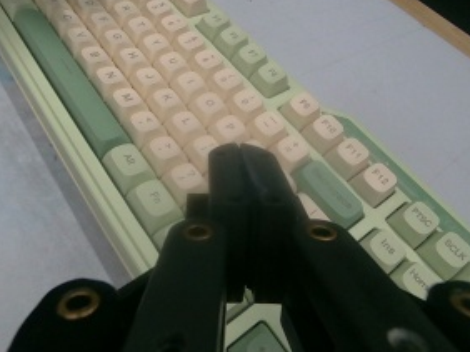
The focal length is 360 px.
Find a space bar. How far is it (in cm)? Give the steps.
Pixel: (100, 127)
Edges: (55, 89), (81, 71)
Apparent size = √((81 − 55)² + (89 − 71)²) = 32 px
Real size ≈ 1.7 cm
Distance = focal length × real size / apparent size = 360 × 1.7 / 32 = 19.1 cm
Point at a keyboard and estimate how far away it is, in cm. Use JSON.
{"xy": [152, 84], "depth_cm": 20.1}
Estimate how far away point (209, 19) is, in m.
0.237
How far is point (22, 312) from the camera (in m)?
0.150
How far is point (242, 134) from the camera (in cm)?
19.1
